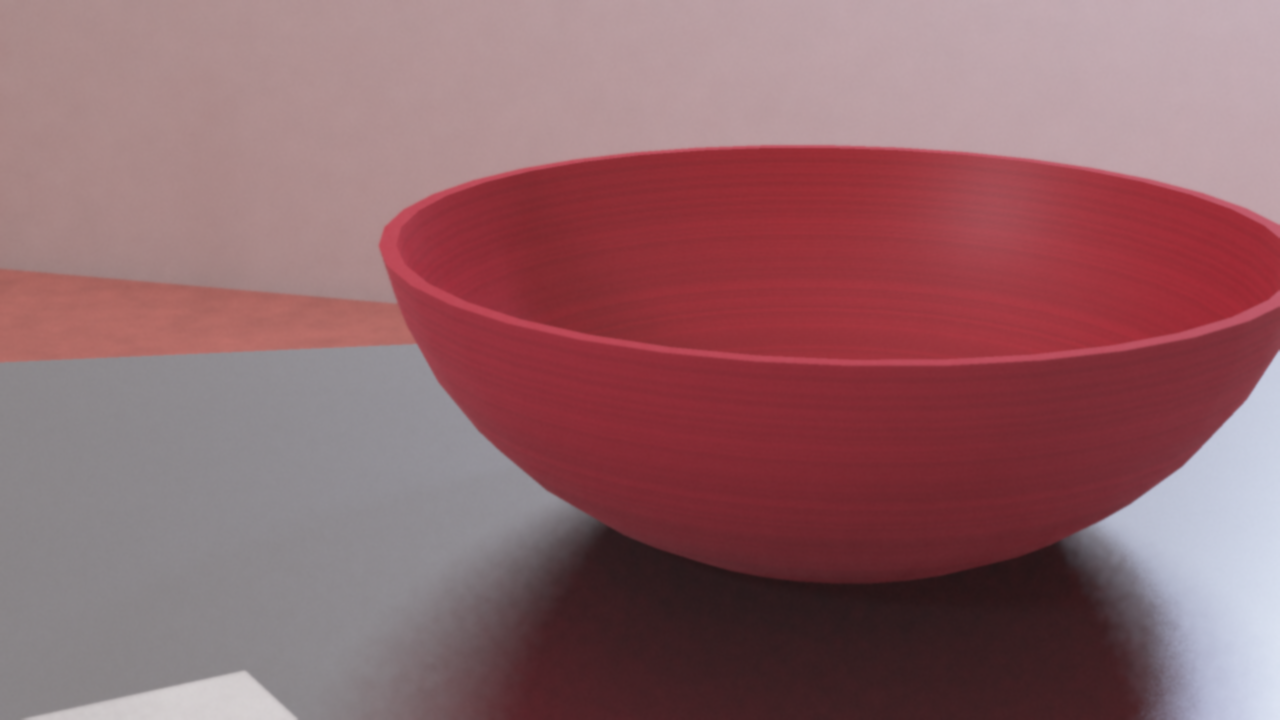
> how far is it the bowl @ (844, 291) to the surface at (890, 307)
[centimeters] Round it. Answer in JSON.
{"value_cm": 1}
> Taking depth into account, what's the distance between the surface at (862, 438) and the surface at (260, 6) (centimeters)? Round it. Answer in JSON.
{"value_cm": 323}
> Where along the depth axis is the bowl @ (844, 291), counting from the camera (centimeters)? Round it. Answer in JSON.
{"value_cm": 49}
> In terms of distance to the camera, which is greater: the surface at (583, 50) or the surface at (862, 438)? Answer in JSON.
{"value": "surface at (583, 50)"}
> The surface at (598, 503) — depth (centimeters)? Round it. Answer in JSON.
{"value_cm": 39}
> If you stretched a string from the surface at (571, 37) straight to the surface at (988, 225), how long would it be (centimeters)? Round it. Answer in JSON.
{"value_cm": 291}
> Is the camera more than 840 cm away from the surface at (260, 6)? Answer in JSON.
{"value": false}
